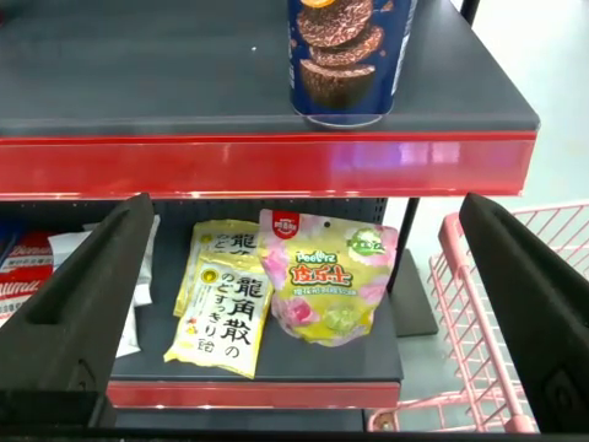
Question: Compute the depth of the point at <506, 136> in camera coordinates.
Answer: Looks like 24.6 cm.

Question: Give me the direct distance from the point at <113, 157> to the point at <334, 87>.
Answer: Approximately 13.9 cm.

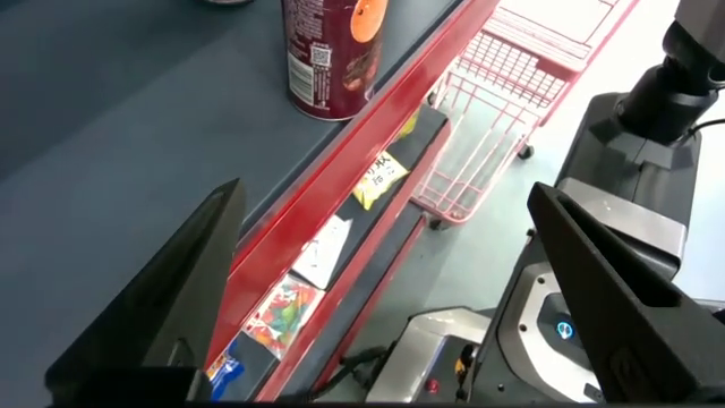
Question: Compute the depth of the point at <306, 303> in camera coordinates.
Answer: Looks like 61.0 cm.

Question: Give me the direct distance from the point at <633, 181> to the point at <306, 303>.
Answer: Approximately 49.7 cm.

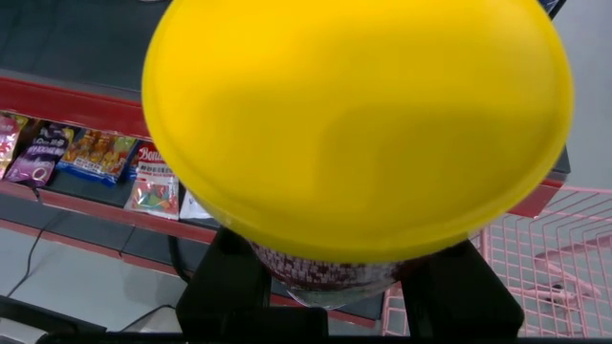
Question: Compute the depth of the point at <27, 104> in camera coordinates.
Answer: Looks like 32.3 cm.

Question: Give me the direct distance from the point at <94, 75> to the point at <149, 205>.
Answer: Approximately 43.4 cm.

